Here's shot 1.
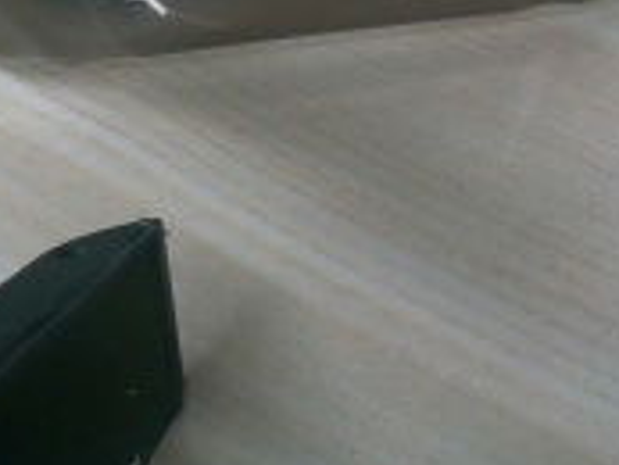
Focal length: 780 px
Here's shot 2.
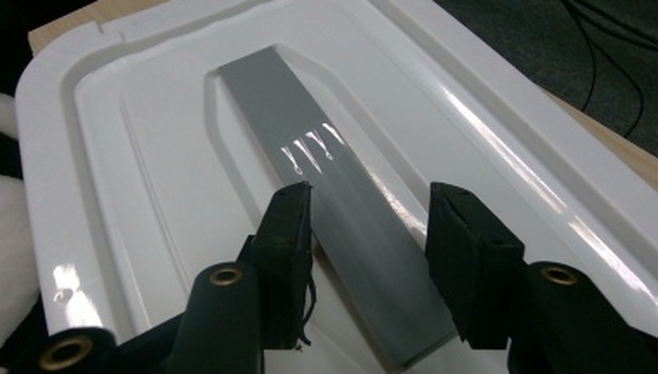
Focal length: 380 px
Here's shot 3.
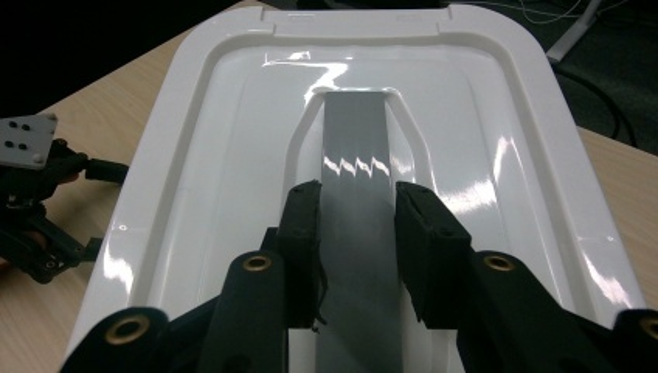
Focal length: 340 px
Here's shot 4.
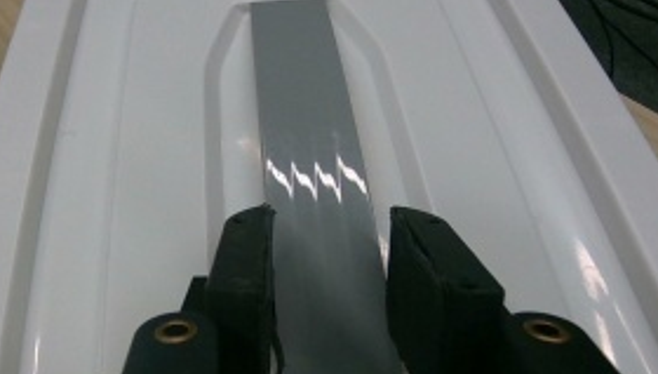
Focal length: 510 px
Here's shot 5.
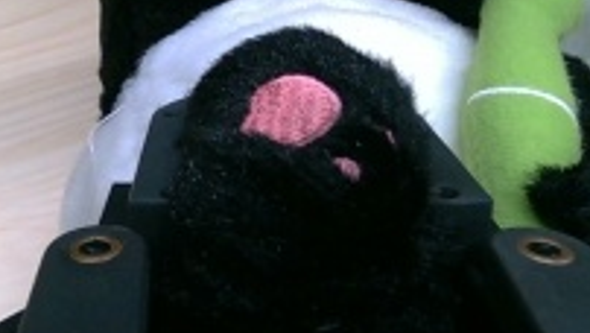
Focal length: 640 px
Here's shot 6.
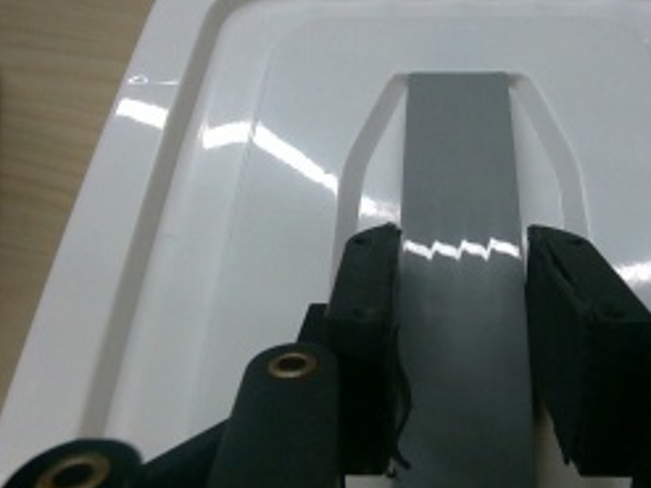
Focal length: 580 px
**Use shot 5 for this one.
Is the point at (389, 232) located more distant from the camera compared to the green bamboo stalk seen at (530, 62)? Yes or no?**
No.

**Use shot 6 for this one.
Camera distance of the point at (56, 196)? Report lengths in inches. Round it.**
Depth: 9 inches.

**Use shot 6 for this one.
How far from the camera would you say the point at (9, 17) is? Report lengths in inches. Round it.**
Its depth is about 11 inches.

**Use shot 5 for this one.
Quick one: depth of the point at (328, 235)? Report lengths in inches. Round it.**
About 3 inches from the camera.

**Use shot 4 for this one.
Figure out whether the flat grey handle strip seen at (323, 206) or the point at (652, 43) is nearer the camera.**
the flat grey handle strip seen at (323, 206)

